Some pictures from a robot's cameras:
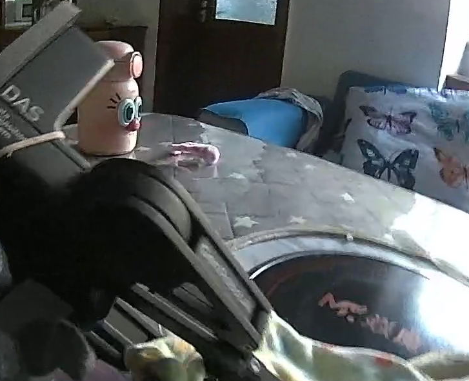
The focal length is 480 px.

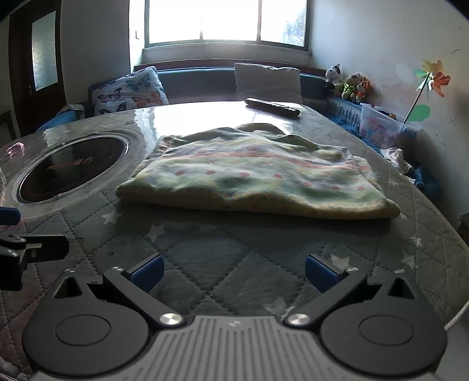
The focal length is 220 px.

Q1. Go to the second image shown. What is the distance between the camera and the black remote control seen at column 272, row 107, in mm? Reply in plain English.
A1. Along the camera's viewing axis, the black remote control seen at column 272, row 107 is 532 millimetres out.

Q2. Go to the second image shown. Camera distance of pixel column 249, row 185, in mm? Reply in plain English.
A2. From the look of it, pixel column 249, row 185 is 213 millimetres from the camera.

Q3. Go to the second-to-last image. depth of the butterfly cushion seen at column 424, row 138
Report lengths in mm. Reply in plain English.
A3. Along the camera's viewing axis, the butterfly cushion seen at column 424, row 138 is 1632 millimetres out.

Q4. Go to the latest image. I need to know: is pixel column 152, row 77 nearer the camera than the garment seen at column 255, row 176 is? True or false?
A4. False.

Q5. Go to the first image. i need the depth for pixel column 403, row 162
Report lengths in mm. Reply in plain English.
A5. Relative to the camera, pixel column 403, row 162 sits at a depth of 1603 millimetres.

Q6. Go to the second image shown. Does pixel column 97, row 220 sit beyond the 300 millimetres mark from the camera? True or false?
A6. False.

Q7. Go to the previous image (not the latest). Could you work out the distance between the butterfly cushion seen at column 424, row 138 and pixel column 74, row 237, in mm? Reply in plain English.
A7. Measured point to point, the butterfly cushion seen at column 424, row 138 and pixel column 74, row 237 are 1663 millimetres apart.

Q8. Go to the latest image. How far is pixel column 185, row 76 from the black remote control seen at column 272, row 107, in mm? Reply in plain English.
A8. A straight line from pixel column 185, row 76 to the black remote control seen at column 272, row 107 would be 1459 millimetres long.

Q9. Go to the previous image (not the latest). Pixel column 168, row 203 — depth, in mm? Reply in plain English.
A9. Pixel column 168, row 203 is at a depth of 157 millimetres.

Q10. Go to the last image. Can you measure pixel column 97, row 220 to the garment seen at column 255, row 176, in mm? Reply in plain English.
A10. Measured in 3D, the distance from pixel column 97, row 220 to the garment seen at column 255, row 176 is 176 millimetres.

